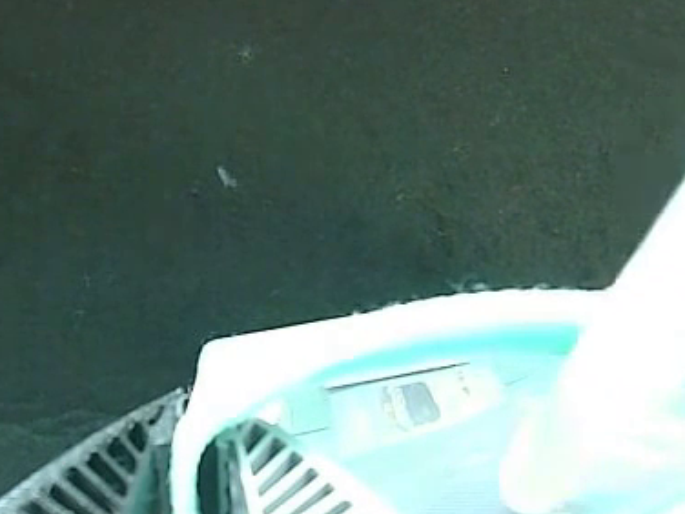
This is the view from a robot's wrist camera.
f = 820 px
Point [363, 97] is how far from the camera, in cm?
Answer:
30.4 centimeters
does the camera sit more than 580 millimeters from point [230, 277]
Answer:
no
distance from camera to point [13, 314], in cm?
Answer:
28.2 centimeters
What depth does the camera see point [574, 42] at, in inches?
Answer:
12.3 inches
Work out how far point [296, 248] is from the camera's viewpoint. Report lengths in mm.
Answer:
294 millimeters
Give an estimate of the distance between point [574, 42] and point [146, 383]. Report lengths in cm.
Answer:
19.8 centimeters
